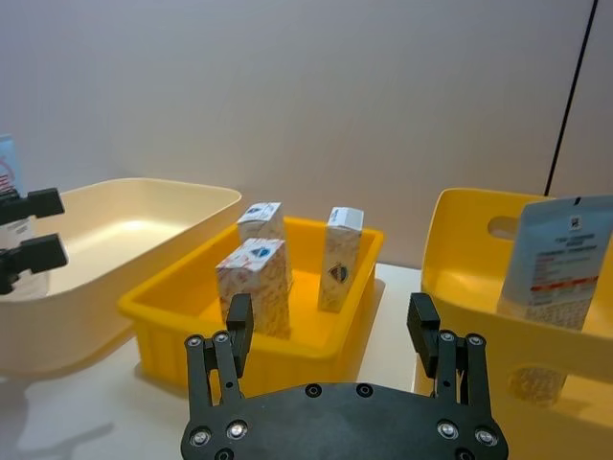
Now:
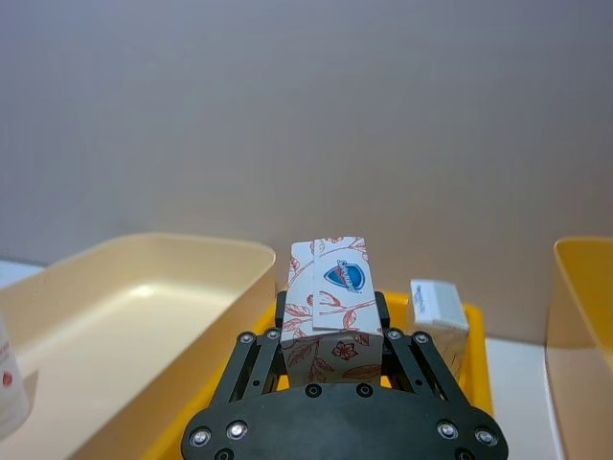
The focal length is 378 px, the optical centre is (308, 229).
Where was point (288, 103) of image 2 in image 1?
[256, 73]
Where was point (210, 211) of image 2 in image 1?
[190, 159]
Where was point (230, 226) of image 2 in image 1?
[205, 173]
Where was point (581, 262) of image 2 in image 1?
[463, 206]
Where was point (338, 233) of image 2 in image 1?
[290, 180]
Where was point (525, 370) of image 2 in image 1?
[418, 285]
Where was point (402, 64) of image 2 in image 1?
[342, 49]
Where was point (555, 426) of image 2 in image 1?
hidden
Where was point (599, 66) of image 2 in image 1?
[474, 62]
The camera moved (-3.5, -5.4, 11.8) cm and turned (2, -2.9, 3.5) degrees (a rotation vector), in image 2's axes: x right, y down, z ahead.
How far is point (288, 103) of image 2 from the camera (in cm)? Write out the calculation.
Same point in image 1: (256, 73)
Lens distortion: small
Corrected for the turn = (256, 73) rotated by (-2, 2.9, -3.5) degrees = (267, 92)
Parallax in x = 267 − 288 = -21 px
Pixels from centre = 267 − 308 = -41 px
Depth = (focal length × move right − pixels from centre × move ahead) / parallax = (378 × (-3.5) − (-41) × 11.8) / (-21) = (-1323 − (-483.8)) / (-21) = -839.2 / (-21) = 40.0 cm
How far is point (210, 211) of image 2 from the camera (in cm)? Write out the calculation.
Same point in image 1: (190, 159)
Lens distortion: small
Corrected for the turn = (190, 159) rotated by (-2, 2.9, -3.5) degrees = (208, 180)
Parallax in y = 180 − 211 = -31 px
Pixels from centre = 180 − 229 = -49 px
Depth = (focal length × move down − pixels from centre × move ahead) / parallax = (378 × (-5.4) − (-49) × 11.8) / (-31) = (-2041.2 − (-578.2)) / (-31) = -1463 / (-31) = 47.2 cm
